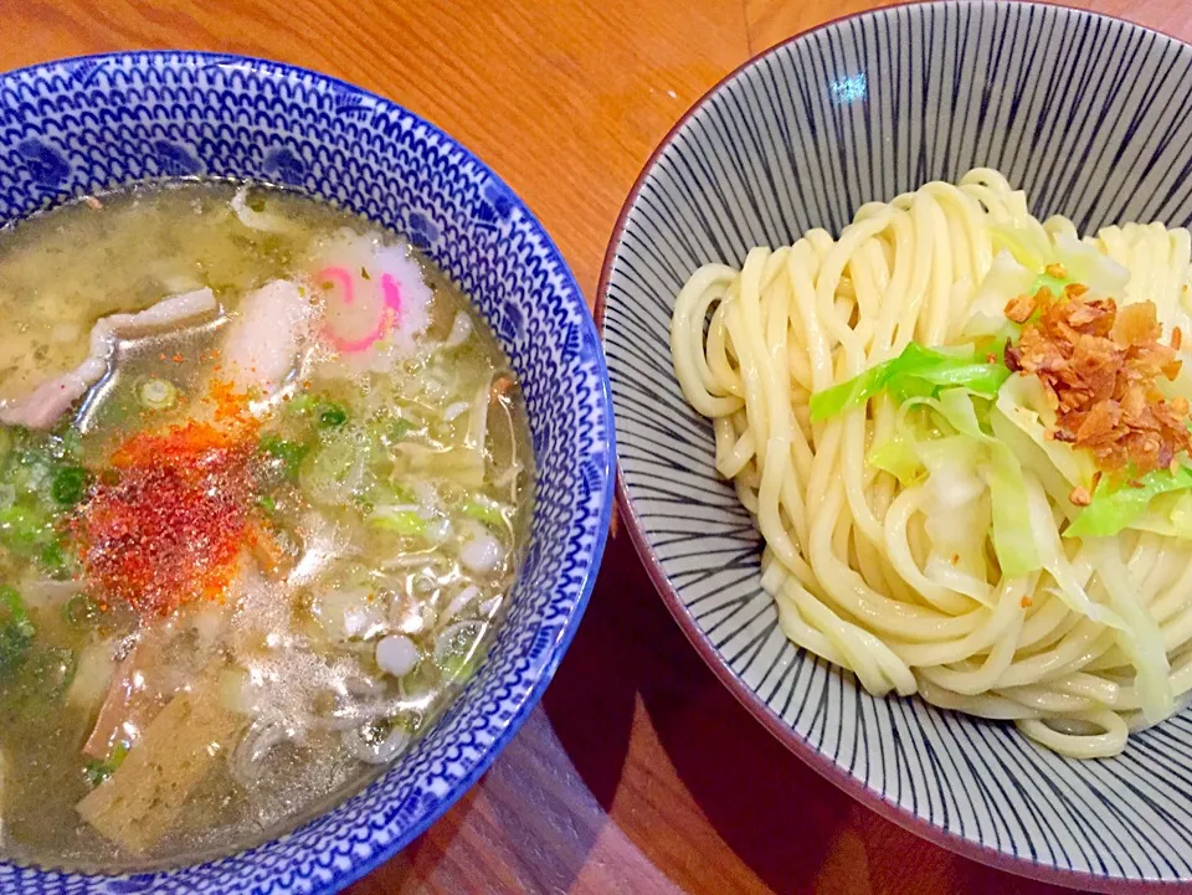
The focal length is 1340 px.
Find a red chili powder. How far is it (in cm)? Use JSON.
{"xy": [171, 512], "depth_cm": 28.6}
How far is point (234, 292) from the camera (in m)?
0.310
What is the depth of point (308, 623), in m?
0.285
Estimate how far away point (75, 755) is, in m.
0.273
